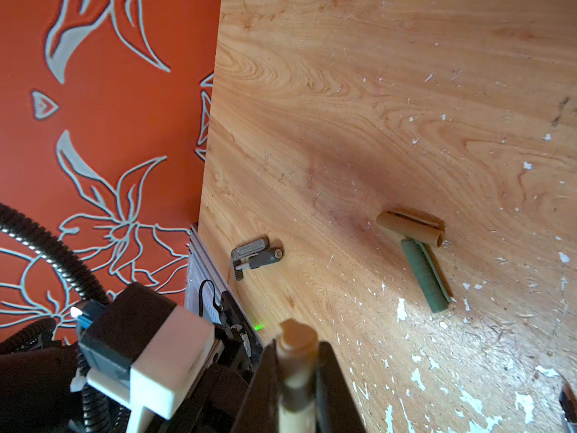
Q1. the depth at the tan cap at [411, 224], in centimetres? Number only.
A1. 23.6

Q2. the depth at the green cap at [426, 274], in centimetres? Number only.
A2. 22.9

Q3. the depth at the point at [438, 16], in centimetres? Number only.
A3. 20.4

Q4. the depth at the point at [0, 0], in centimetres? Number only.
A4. 38.2

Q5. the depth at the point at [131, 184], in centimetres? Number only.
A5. 59.5

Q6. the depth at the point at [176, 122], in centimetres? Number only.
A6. 58.5

